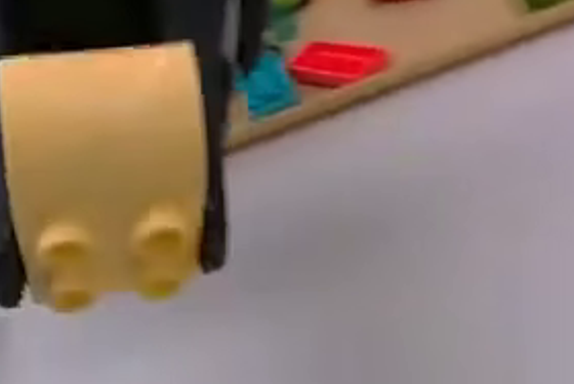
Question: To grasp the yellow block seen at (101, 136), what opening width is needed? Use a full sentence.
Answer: The yellow block seen at (101, 136) has a width of 0.030 metres.

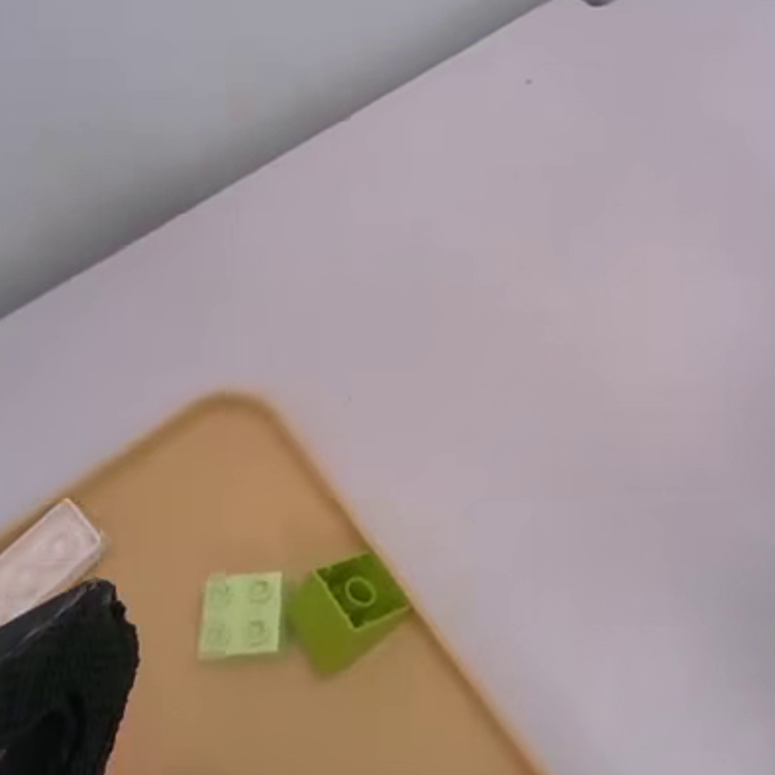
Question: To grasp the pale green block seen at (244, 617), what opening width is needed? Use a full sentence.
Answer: The pale green block seen at (244, 617) has a width of 0.034 metres.

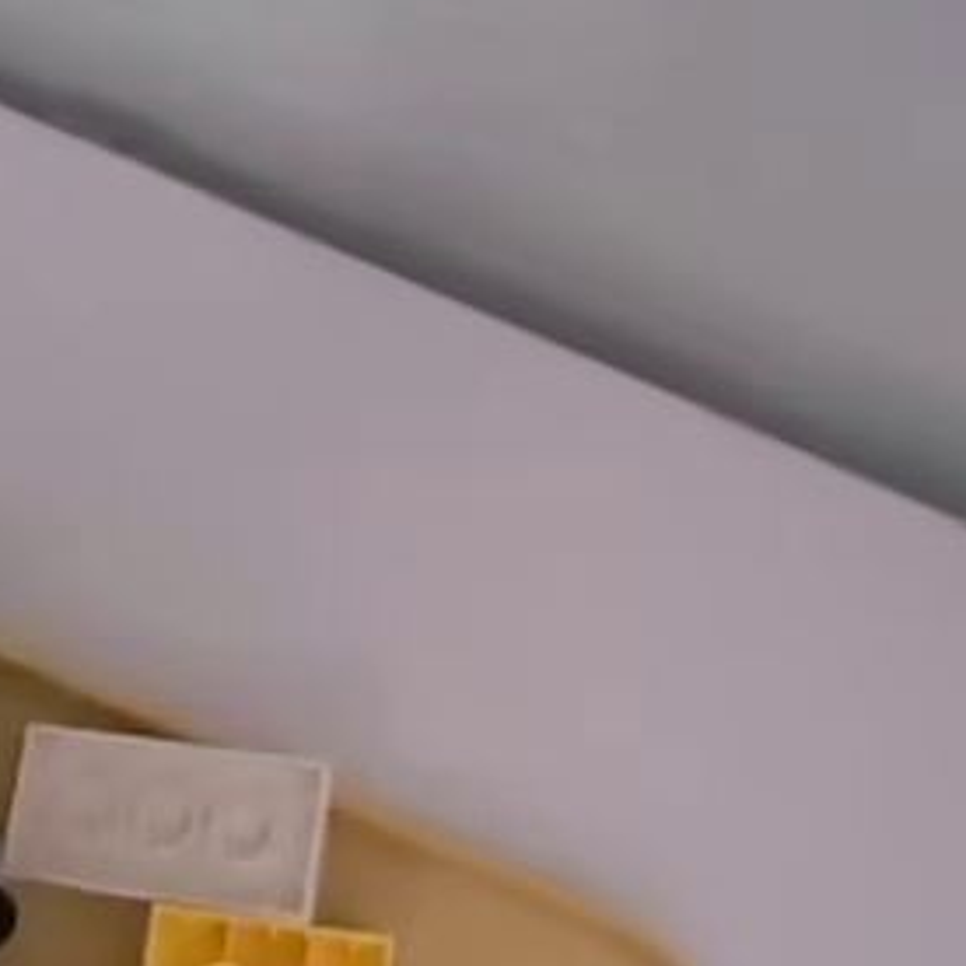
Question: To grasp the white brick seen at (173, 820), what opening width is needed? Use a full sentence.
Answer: The white brick seen at (173, 820) has a width of 0.033 metres.

